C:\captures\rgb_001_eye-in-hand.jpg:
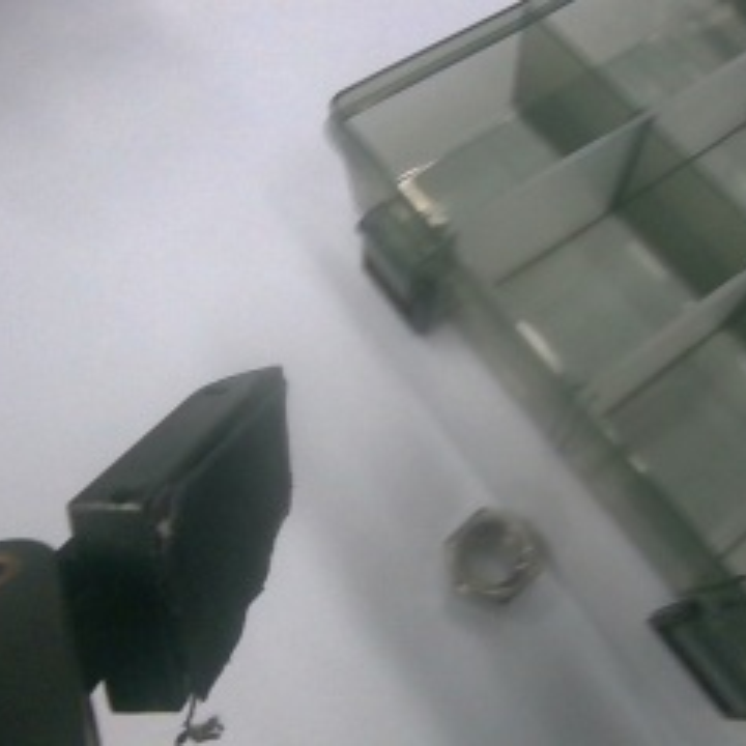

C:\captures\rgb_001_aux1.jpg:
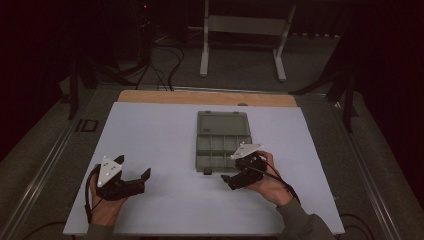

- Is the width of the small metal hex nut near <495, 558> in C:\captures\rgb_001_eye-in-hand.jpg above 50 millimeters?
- No
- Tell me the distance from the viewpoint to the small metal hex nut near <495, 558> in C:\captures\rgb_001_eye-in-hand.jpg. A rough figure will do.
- 165 millimeters
